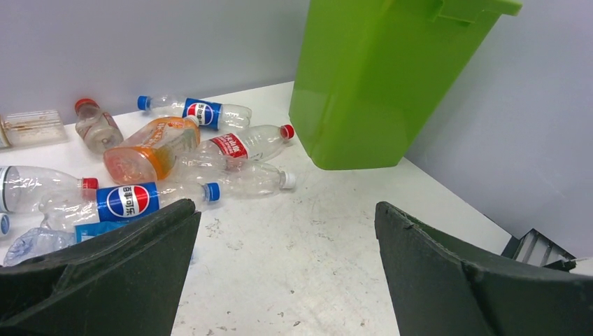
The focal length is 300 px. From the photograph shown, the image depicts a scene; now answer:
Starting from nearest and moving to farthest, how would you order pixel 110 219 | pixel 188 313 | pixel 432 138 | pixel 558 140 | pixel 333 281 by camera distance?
pixel 188 313 → pixel 110 219 → pixel 333 281 → pixel 558 140 → pixel 432 138

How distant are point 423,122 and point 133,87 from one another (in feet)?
2.014

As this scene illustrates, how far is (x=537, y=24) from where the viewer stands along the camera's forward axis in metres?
0.557

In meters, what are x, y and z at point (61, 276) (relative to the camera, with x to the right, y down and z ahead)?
(-0.049, 0.022, 0.063)

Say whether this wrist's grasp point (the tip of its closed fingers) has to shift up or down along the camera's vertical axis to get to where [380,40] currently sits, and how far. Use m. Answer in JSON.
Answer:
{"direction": "up", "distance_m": 0.217}

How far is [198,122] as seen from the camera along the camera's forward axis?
0.617 metres

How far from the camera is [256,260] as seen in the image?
462 millimetres

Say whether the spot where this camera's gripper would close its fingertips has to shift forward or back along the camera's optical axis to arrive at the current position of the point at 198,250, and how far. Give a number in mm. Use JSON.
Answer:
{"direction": "forward", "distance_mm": 300}

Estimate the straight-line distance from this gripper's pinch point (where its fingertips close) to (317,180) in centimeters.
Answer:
48.3

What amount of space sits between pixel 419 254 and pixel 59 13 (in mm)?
627

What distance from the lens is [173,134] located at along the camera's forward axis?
0.515 meters

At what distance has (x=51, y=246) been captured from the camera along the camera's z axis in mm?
351

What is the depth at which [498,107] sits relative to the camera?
643mm

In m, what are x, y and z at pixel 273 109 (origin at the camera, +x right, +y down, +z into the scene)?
(-0.055, -0.162, 0.788)

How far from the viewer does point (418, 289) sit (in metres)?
0.096

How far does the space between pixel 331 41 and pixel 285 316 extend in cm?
46.0

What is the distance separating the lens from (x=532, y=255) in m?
0.616

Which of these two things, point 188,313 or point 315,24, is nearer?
point 188,313

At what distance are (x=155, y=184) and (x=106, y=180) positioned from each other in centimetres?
10.9

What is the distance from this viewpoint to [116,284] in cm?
8.3

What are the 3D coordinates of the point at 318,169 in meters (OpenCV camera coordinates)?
(0.051, -0.006, 0.655)

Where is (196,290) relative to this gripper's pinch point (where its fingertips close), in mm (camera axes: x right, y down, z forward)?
(-128, 143, 257)

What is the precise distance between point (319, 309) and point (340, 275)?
0.227 feet

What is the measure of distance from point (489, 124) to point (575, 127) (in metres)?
0.144

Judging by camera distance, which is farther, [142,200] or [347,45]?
[347,45]

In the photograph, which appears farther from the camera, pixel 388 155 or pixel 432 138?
pixel 432 138

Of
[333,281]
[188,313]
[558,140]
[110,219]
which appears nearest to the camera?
[188,313]
